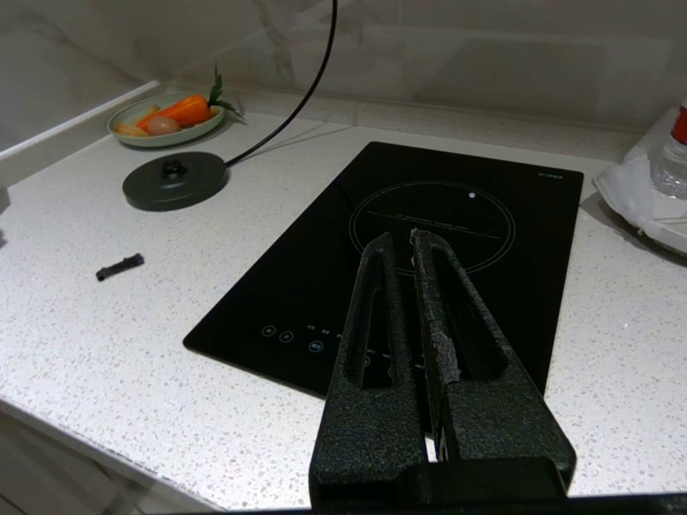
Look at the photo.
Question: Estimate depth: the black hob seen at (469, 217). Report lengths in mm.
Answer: 530 mm

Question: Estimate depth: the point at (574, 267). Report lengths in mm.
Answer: 456 mm

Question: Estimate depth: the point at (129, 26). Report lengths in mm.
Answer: 830 mm

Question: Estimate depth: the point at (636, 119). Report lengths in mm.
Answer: 582 mm

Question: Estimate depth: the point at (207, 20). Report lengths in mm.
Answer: 795 mm

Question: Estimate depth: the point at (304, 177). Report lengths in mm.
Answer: 647 mm

